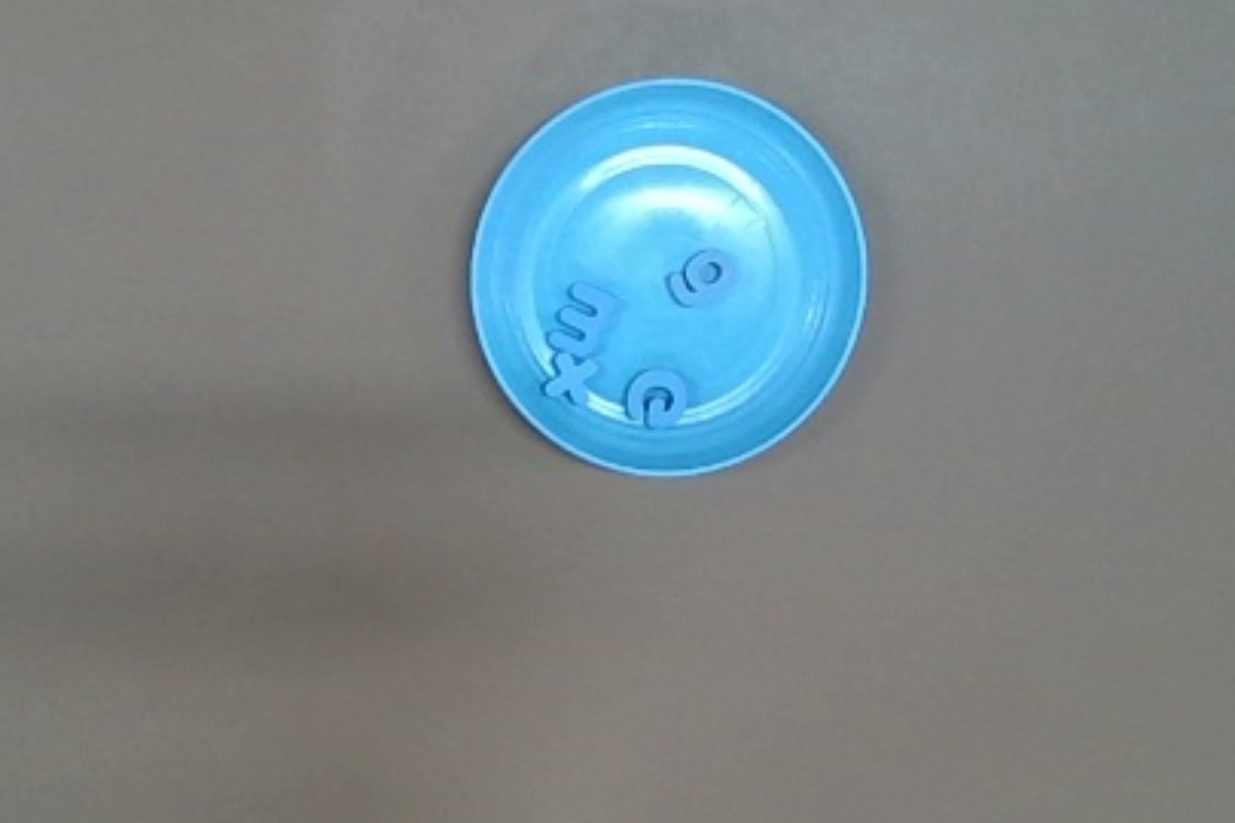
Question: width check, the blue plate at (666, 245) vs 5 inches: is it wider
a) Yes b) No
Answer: a

